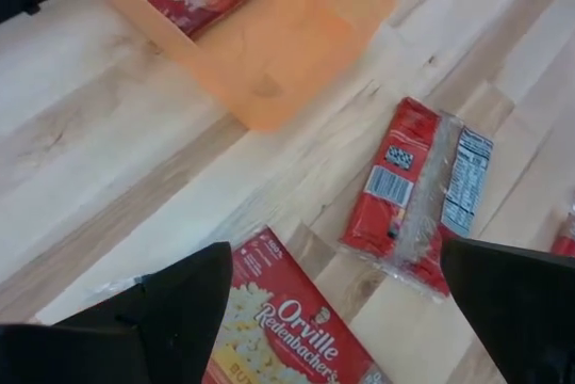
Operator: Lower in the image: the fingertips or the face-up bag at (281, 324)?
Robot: In the image, the face-up bag at (281, 324) appears lower than the fingertips.
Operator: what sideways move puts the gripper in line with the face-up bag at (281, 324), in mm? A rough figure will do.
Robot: 28 mm to the left.
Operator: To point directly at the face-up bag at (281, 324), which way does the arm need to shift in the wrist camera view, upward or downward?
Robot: Camera frame says down.
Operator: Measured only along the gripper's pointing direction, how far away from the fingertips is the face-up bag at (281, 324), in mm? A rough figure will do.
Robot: The face-up bag at (281, 324) is 120 mm ahead.
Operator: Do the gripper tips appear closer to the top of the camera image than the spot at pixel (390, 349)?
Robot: Yes.
